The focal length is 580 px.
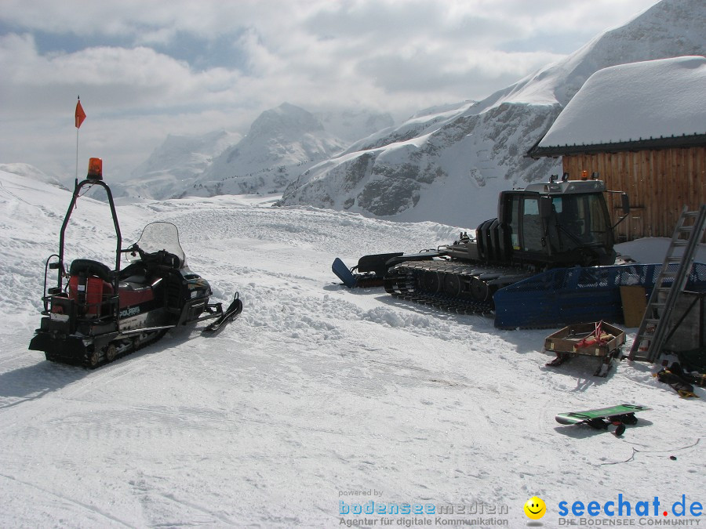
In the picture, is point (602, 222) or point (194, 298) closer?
point (194, 298)

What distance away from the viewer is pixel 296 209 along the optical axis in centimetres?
2789

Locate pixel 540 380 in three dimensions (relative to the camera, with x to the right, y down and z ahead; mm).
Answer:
(2146, 1332, 6676)

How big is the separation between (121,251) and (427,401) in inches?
159

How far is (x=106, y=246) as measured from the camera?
50.8 ft

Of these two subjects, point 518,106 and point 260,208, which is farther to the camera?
point 518,106

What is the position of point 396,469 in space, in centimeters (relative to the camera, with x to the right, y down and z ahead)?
(32, 152, 432)

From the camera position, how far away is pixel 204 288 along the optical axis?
858 centimetres

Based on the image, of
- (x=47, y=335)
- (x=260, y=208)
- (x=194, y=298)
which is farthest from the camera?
(x=260, y=208)

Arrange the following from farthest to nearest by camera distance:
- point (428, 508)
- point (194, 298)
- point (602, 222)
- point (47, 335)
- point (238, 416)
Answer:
point (602, 222), point (194, 298), point (47, 335), point (238, 416), point (428, 508)

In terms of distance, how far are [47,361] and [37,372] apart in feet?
1.16

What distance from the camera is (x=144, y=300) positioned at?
763cm

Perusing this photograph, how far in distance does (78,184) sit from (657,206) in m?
12.3

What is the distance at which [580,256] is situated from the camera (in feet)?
32.4

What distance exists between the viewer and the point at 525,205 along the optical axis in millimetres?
10414

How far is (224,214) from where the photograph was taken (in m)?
25.2

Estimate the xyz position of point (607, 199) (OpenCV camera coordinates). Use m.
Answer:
(6.30, -1.61, 14.40)

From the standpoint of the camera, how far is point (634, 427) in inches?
204

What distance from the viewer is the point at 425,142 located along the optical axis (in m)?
79.0

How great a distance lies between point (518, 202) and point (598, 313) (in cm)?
254

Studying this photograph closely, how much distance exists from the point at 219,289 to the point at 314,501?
6955 mm

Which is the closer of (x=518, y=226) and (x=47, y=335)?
(x=47, y=335)

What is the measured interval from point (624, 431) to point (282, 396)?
10.6ft
